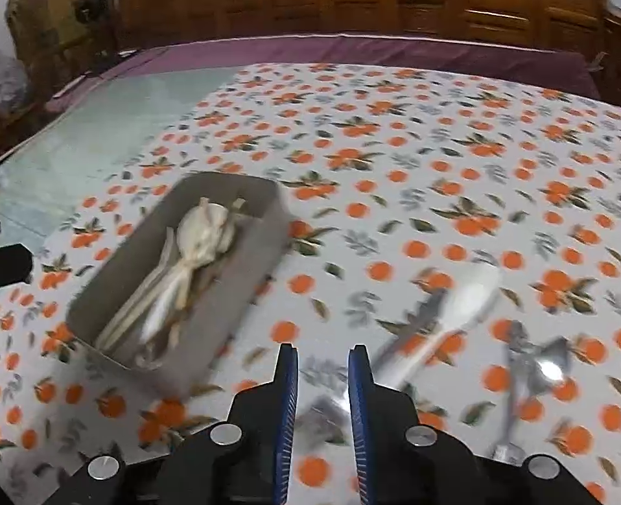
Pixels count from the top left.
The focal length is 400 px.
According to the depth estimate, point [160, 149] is 57 cm from the camera.
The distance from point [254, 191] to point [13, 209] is 52 cm.
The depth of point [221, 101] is 66 cm.
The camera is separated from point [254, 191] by 38 cm.
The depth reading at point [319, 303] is 32 cm.
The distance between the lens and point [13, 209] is 57 cm.
